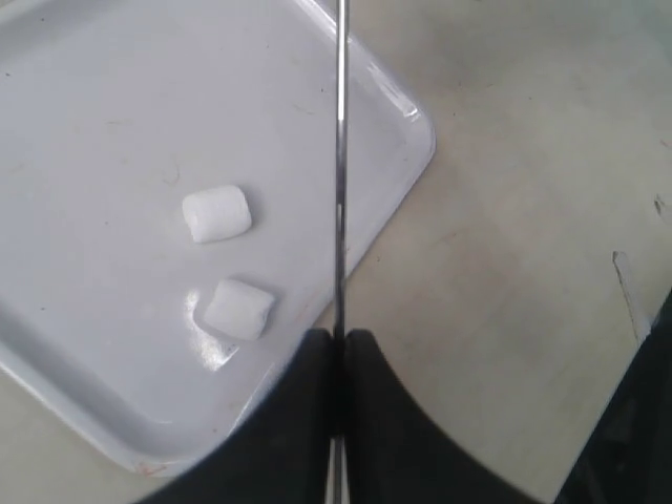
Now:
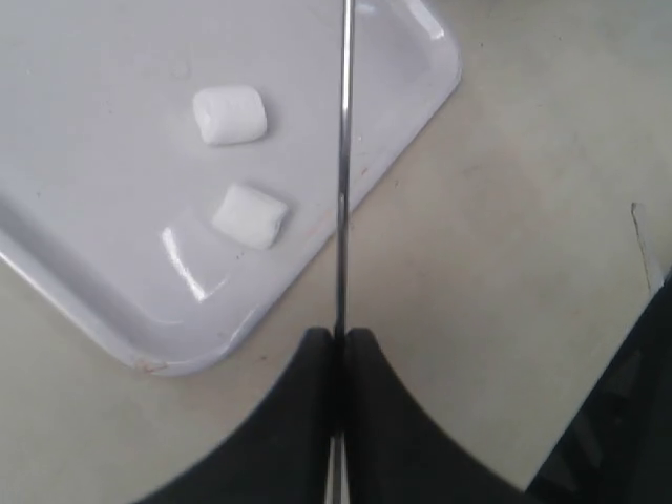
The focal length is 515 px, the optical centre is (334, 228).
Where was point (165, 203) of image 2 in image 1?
[158, 304]
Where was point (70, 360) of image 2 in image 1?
[74, 469]
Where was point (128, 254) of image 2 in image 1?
[125, 358]
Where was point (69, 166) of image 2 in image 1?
[68, 279]
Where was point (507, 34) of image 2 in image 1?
[478, 102]
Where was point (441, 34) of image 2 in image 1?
[414, 110]
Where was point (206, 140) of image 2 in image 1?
[195, 239]
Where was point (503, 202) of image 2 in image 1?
[485, 265]
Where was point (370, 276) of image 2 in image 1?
hidden
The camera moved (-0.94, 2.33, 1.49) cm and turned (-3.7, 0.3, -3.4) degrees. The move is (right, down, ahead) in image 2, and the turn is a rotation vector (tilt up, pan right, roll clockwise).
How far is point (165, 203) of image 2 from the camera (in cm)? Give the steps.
Match in image 1: (158, 304)
Lens distortion: small
Corrected for the turn = (158, 304) rotated by (3.7, -0.3, 3.4) degrees = (153, 260)
Shift in y = 260 - 203 = 57 px
Pixels from centre = 260 - 228 = 32 px
Depth = (focal length · move down - pixels from centre · move ahead) / shift = (515 · 2.33 - 32 · 1.49) / 57 = (1199.95 - 47.68) / 57 = 1152.27 / 57 = 20.2 cm
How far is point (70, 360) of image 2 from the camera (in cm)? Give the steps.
Match in image 1: (74, 469)
Lens distortion: small
Corrected for the turn = (74, 469) rotated by (3.7, -0.3, 3.4) degrees = (65, 415)
Shift in y = 415 - 360 = 55 px
Pixels from centre = 415 - 228 = 187 px
Depth = (focal length · move down - pixels from centre · move ahead) / shift = (515 · 2.33 - 187 · 1.49) / 55 = (1199.95 - 278.63) / 55 = 921.32 / 55 = 16.8 cm
